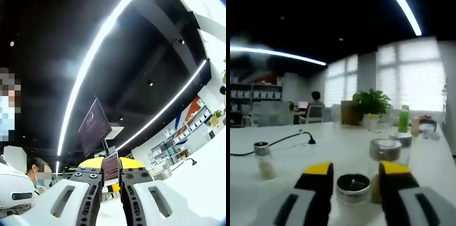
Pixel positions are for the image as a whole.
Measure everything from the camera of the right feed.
From the viewpoint of this photo, the green bottle @ column 403, row 119 is 0.73 metres away.
From the viewpoint of this photo, the small shaker @ column 264, row 161 is 0.21 metres away.
From the viewpoint of this photo, the spot at column 385, row 74 is 2.62 metres away.
